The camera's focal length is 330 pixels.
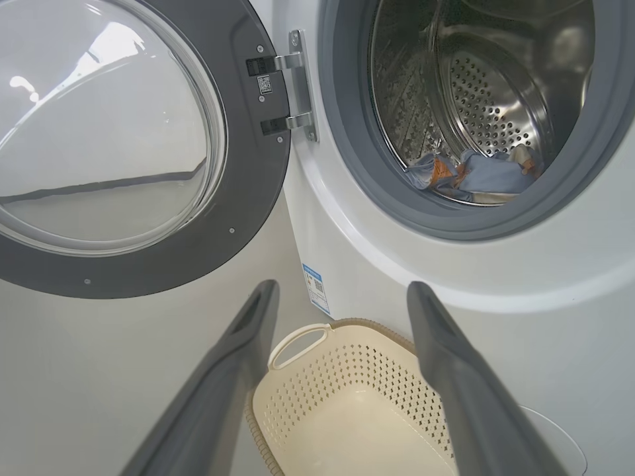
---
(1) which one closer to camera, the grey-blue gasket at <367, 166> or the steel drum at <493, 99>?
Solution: the grey-blue gasket
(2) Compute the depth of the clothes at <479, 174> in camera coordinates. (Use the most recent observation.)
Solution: ~414 mm
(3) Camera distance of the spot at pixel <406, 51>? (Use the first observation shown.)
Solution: ~556 mm
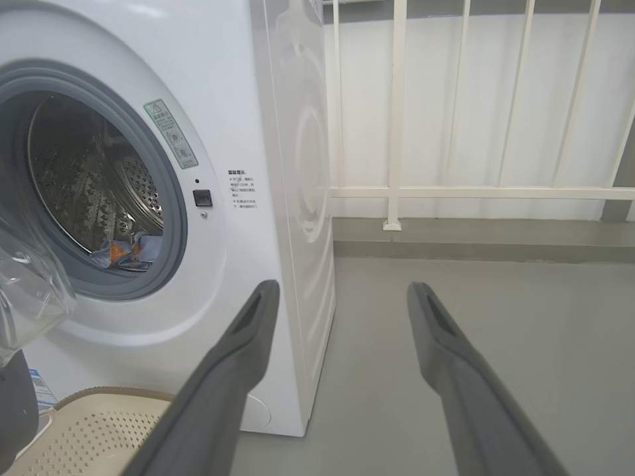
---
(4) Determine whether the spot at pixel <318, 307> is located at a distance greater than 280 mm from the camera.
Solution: yes
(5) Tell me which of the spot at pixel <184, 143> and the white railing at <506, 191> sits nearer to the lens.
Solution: the spot at pixel <184, 143>
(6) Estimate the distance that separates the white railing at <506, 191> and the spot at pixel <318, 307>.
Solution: ~849 mm
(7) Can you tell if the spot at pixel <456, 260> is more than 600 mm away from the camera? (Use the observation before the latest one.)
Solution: no
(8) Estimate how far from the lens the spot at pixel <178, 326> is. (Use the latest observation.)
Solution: ~506 mm
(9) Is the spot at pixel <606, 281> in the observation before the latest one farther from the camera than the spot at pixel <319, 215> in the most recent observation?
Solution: no
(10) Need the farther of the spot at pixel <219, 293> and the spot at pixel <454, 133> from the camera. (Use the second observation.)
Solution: the spot at pixel <454, 133>
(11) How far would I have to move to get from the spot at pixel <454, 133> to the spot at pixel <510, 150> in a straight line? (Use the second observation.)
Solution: ~211 mm
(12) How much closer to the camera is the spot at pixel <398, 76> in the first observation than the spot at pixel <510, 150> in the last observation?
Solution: 507 mm
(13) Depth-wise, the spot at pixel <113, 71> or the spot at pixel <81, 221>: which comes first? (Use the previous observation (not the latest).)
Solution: the spot at pixel <113, 71>
